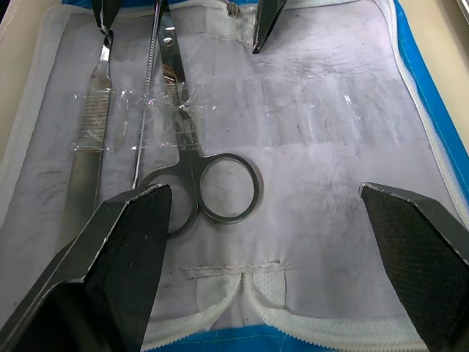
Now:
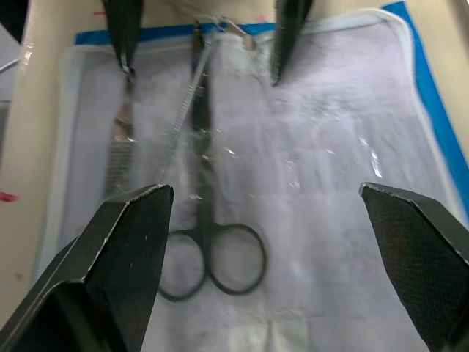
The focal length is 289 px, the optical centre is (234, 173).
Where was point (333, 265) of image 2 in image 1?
[314, 216]
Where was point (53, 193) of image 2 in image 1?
[19, 141]
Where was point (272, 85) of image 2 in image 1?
[256, 50]
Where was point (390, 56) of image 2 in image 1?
[373, 27]
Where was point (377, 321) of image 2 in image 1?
[361, 275]
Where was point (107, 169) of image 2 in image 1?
[79, 116]
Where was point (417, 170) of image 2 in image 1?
[402, 127]
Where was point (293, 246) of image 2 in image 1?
[271, 195]
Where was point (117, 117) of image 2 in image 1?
[96, 71]
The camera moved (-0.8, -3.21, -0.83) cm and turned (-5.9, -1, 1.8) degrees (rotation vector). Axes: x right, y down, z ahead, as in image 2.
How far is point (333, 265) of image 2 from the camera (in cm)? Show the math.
Same point in image 1: (314, 216)
Lens distortion: small
With the camera's turn undone = (314, 216) rotated by (5.9, 1, -1.8) degrees = (320, 183)
Disparity in y = 183 - 265 = -82 px
Pixels from centre = 183 - 173 = 10 px
Depth = (focal length * move down - pixels from centre * move ahead) / disparity = (289 * (-3.21) - 10 * (-0.83)) / (-82) = (-927.69 - (-8.3)) / (-82) = -919.39 / (-82) = 11.2 cm
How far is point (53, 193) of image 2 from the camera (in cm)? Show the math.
Same point in image 1: (19, 141)
Lens distortion: small
With the camera's turn undone = (19, 141) rotated by (5.9, 1, -1.8) degrees = (22, 118)
Disparity in y = 118 - 193 = -75 px
Pixels from centre = 118 - 173 = -55 px
Depth = (focal length * move down - pixels from centre * move ahead) / disparity = (289 * (-3.21) - (-55) * (-0.83)) / (-75) = (-927.69 - 45.65) / (-75) = -973.34 / (-75) = 13.0 cm
